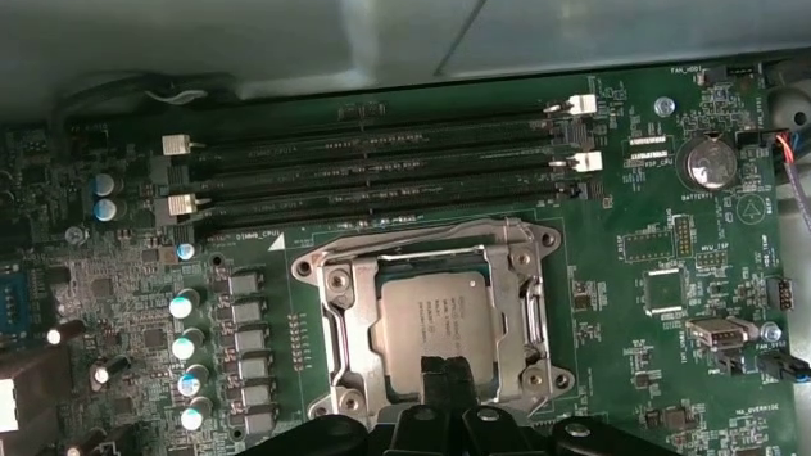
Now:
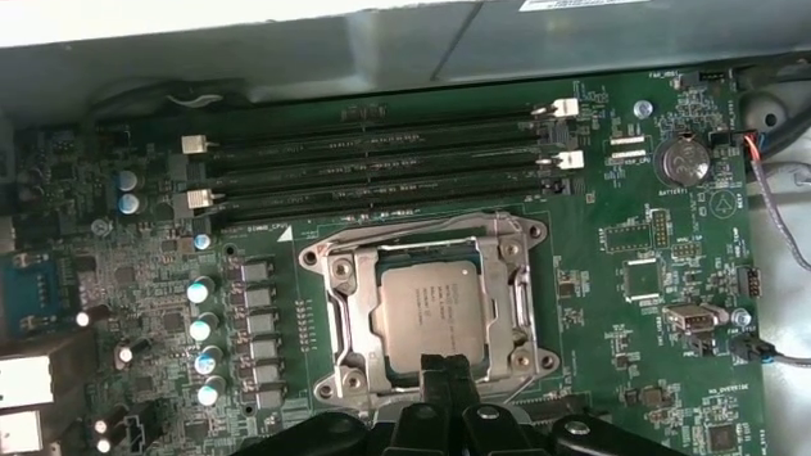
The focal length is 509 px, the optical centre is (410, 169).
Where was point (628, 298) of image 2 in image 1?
[648, 311]
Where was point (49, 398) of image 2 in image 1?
[13, 426]
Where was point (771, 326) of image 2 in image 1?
[802, 341]
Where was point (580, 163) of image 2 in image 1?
[598, 165]
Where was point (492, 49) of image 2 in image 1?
[505, 37]
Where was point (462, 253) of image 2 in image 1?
[469, 263]
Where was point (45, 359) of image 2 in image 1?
[10, 382]
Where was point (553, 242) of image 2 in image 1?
[568, 250]
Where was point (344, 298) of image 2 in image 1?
[341, 312]
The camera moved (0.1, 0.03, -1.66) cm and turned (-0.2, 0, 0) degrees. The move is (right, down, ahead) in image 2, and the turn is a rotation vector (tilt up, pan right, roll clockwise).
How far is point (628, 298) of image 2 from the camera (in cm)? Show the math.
In image 1: (648, 311)
Lens distortion: small
Corrected for the turn = (648, 311) rotated by (0.2, 0, 0) degrees = (648, 309)
Shift in x = 648 - 628 = 20 px
Pixels from centre = 648 - 410 = 238 px
Depth = (focal length × move right - pixels from centre × move ahead) / shift = (509 × 0.1 - 238 × (-1.66)) / 20 = (50.9 - (-395.08)) / 20 = 445.98 / 20 = 22.3 cm
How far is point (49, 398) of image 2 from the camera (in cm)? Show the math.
In image 1: (13, 426)
Lens distortion: small
Corrected for the turn = (13, 426) rotated by (0.2, 0, 0) degrees = (14, 424)
Shift in x = 14 - 49 = -35 px
Pixels from centre = 14 - 410 = -396 px
Depth = (focal length × move right - pixels from centre × move ahead) / shift = (509 × 0.1 - (-396) × (-1.66)) / (-35) = (50.9 - 657.36) / (-35) = -606.46 / (-35) = 17.3 cm
